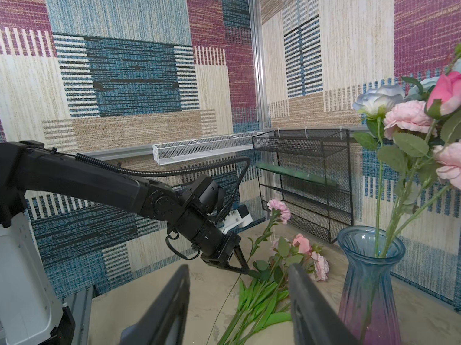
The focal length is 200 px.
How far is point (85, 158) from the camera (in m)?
0.35
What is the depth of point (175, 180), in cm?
77.5
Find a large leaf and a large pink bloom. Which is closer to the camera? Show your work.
Large leaf: pixel (411, 144), depth: about 31.2 cm
Large pink bloom: pixel (455, 89), depth: about 27.5 cm
Depths: 27.5 < 31.2
Answer: large pink bloom
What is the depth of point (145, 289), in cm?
62.9
